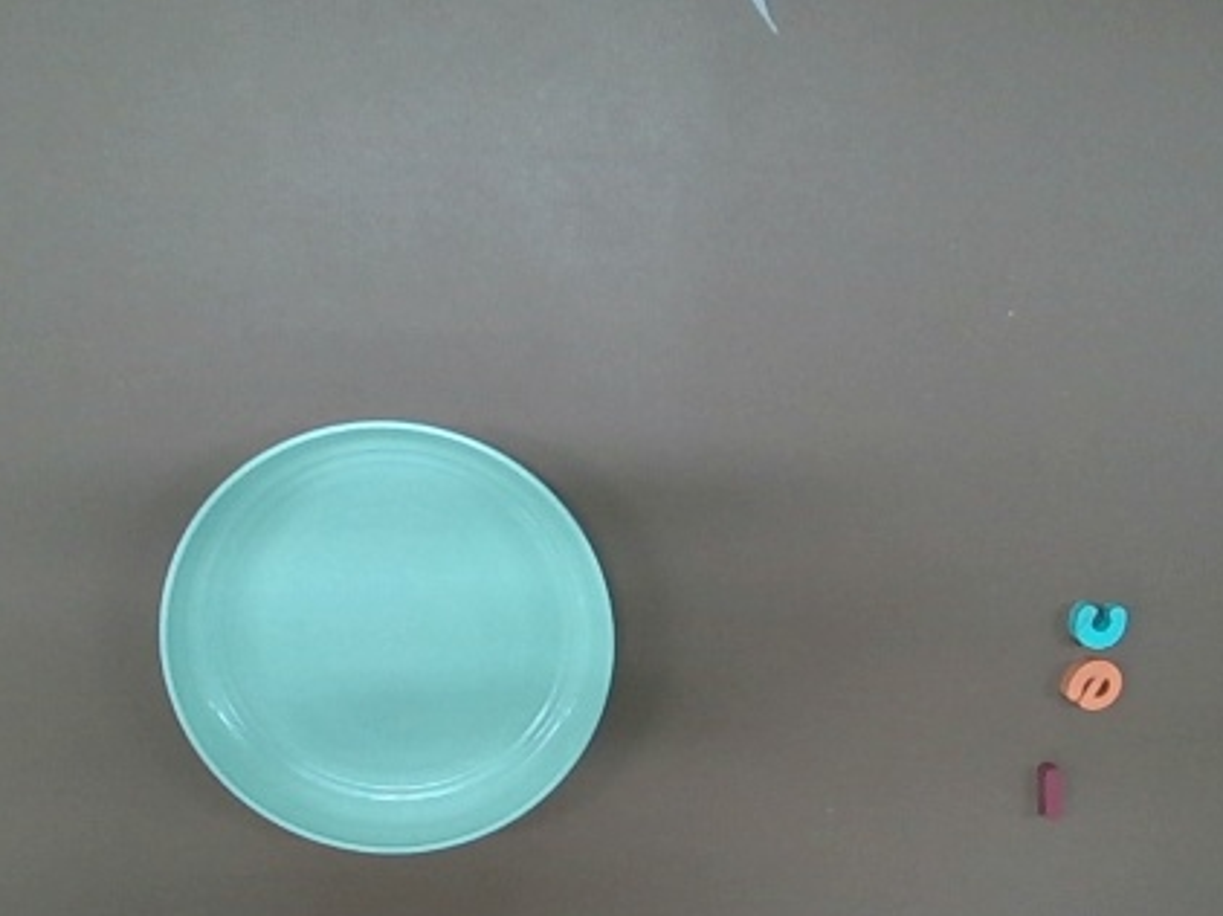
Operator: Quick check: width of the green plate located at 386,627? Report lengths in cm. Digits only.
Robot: 19.7
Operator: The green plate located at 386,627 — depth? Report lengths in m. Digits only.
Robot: 0.511
